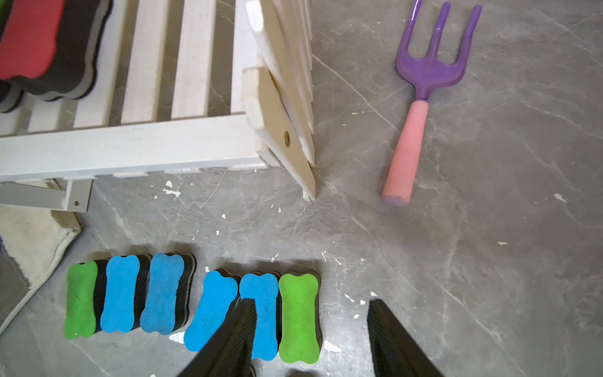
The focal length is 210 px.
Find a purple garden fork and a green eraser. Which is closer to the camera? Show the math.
Purple garden fork: pixel (430, 75), depth ≈ 22.9 cm
Green eraser: pixel (300, 343), depth ≈ 18.9 cm
Comparison: 18.9 < 22.9
Answer: green eraser
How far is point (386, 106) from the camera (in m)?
0.24
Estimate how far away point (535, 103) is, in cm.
21.9
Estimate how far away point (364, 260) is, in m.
0.21
